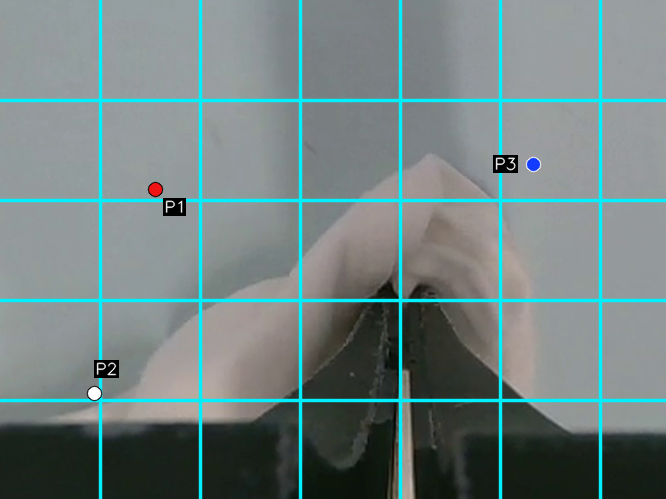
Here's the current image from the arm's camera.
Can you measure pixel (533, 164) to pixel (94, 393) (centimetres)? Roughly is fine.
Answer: Approx. 11 cm.
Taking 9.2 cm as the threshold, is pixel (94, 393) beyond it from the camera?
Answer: Yep.
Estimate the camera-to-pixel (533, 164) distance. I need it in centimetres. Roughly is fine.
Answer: Approx. 14 cm.
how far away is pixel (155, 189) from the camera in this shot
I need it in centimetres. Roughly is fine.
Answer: Approx. 15 cm.
